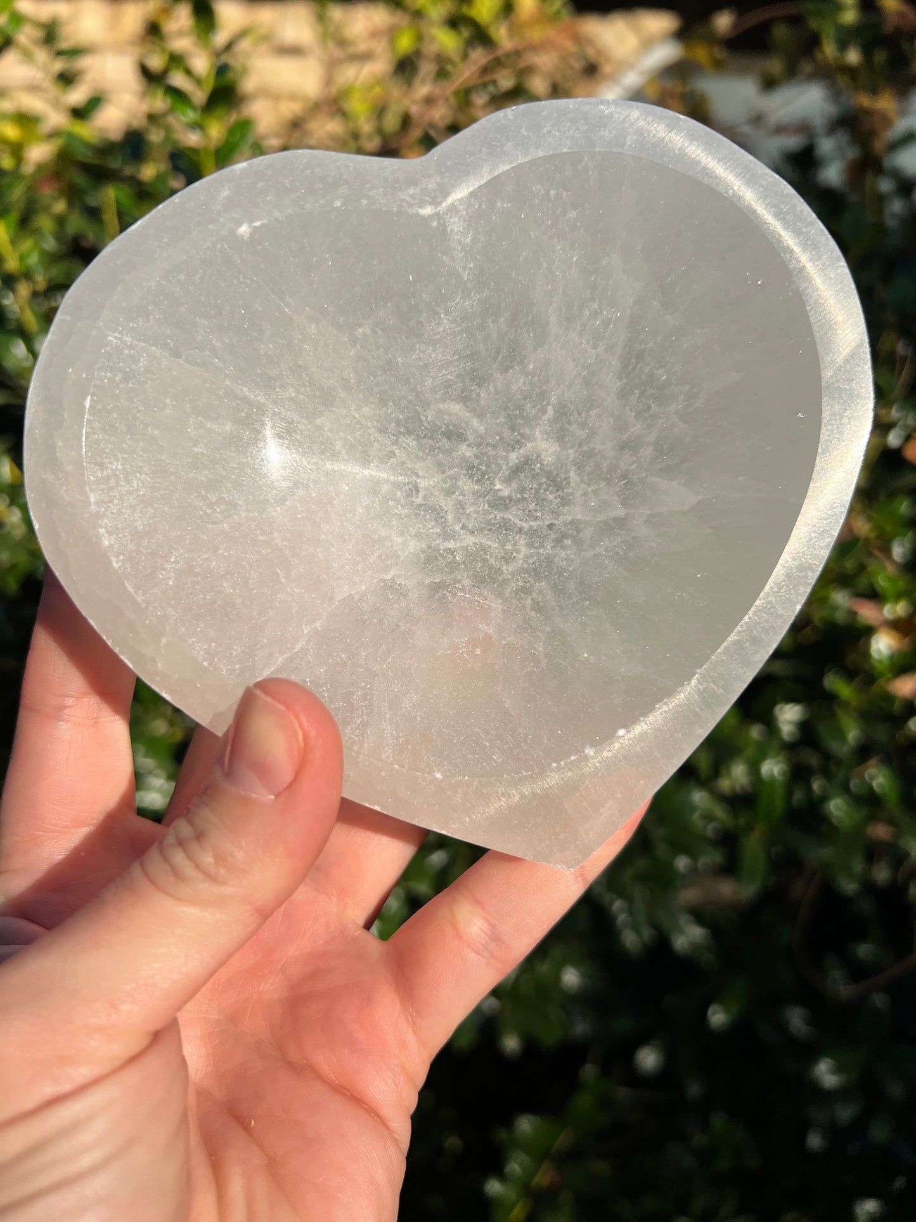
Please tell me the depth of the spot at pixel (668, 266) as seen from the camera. 24.9 cm.
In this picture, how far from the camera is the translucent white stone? 25.5 cm.
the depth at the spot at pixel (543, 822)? 25.3 cm.
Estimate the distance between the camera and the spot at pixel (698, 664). 25.3 cm.
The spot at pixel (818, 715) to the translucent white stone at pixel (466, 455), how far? 10.1 cm.
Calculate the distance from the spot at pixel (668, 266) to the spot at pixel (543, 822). 9.5 cm.
